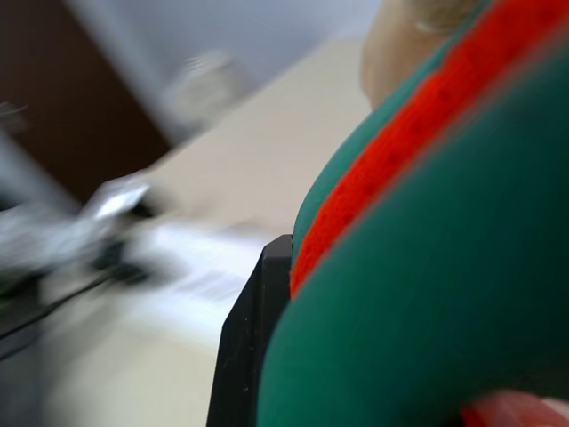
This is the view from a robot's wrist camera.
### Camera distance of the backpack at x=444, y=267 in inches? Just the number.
1.9

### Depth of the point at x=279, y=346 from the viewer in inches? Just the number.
2.4

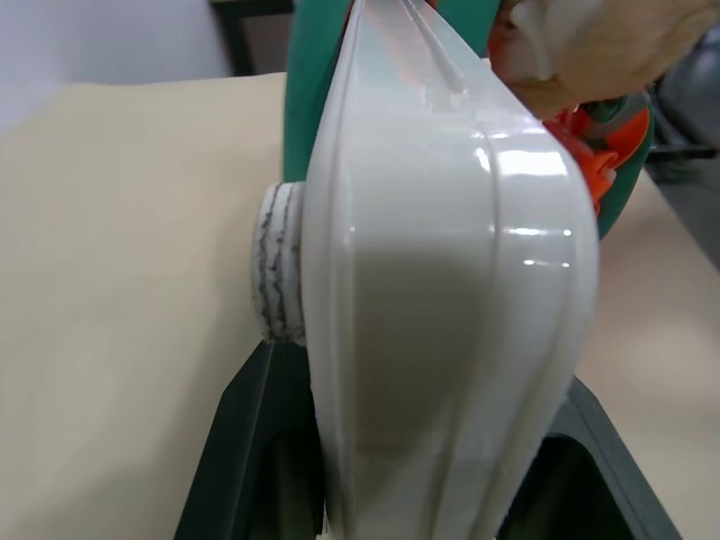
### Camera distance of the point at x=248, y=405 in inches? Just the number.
2.5

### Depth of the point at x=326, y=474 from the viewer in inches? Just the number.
2.4

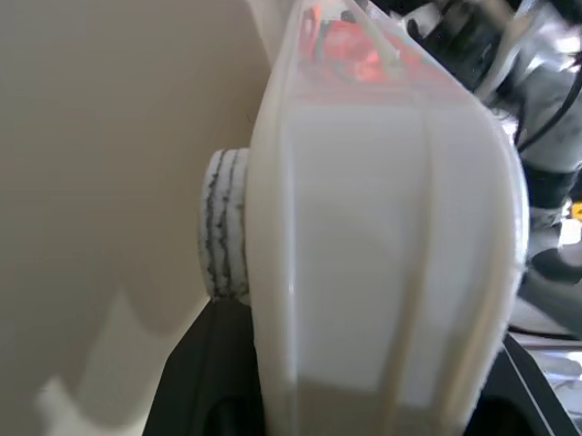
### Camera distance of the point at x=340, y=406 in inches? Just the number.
2.2

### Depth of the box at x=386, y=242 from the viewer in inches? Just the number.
2.2

